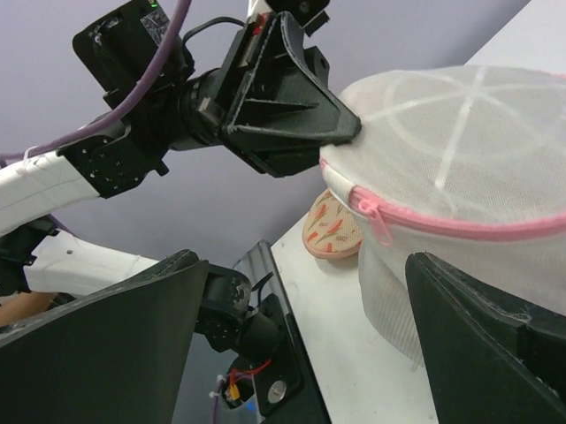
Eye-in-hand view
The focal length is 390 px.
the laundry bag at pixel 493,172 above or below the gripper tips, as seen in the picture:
Above
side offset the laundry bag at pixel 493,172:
Right by 8.5 centimeters
